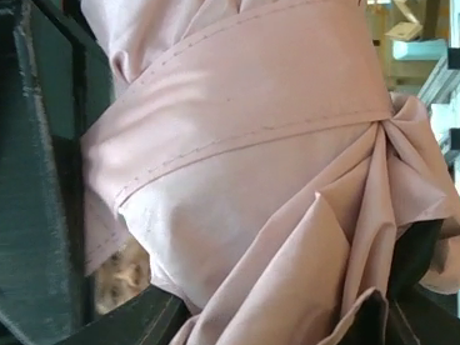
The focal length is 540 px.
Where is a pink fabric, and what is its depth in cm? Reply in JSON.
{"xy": [264, 170], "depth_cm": 10.9}
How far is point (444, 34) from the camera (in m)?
3.002
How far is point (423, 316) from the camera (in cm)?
9.2
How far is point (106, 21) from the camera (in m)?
0.135
